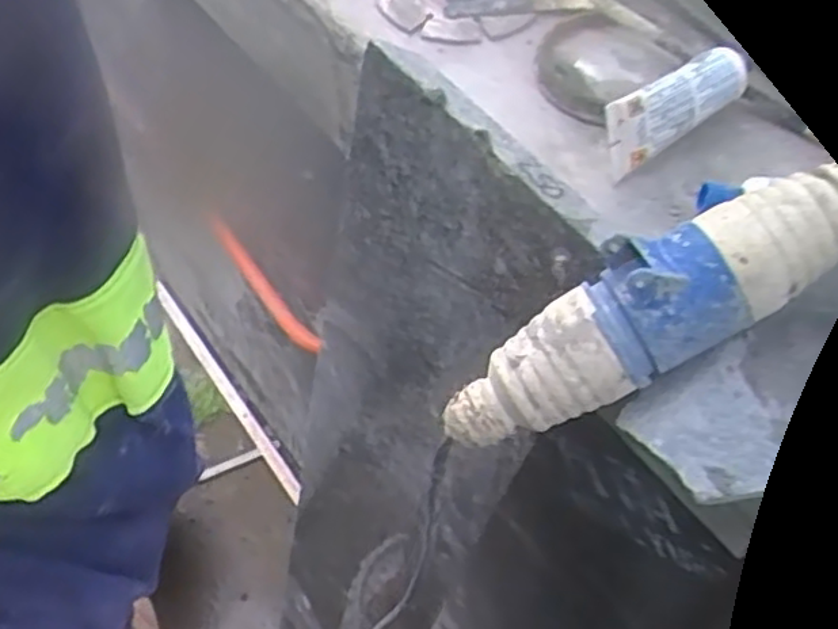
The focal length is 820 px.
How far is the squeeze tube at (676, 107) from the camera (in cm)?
41.6
